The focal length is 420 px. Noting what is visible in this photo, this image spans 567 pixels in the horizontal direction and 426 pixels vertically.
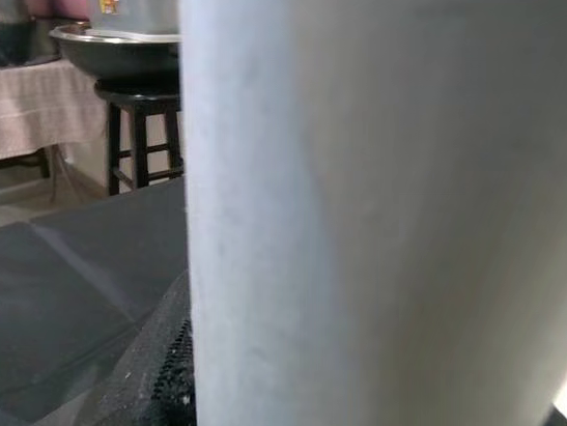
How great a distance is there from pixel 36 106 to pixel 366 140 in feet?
3.378

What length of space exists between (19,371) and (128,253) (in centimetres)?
10.4

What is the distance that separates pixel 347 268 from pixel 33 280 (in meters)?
0.273

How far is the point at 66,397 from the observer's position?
195 mm

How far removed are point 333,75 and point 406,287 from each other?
0.086 feet

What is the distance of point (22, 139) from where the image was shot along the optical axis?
0.898 m

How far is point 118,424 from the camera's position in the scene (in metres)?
0.058

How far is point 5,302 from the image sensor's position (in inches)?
9.61

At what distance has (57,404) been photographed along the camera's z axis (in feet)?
0.629

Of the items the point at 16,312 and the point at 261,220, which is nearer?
the point at 261,220

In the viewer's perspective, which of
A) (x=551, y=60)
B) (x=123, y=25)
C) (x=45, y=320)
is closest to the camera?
(x=551, y=60)

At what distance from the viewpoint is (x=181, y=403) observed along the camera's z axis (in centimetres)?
6.4

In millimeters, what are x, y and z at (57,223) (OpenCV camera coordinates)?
(-175, 8, 317)

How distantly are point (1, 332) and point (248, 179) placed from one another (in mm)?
244

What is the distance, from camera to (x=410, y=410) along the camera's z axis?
0.059 metres

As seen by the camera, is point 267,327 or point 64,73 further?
point 64,73

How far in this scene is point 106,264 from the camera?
280mm

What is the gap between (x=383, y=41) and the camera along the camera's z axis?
0.135 ft

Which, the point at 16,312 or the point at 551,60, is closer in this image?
the point at 551,60

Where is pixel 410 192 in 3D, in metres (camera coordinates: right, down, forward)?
(0.014, -0.002, 0.047)

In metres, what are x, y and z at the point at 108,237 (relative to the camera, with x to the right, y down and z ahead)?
(-0.130, 0.019, 0.306)

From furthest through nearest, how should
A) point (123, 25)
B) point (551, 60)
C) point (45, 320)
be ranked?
1. point (123, 25)
2. point (45, 320)
3. point (551, 60)
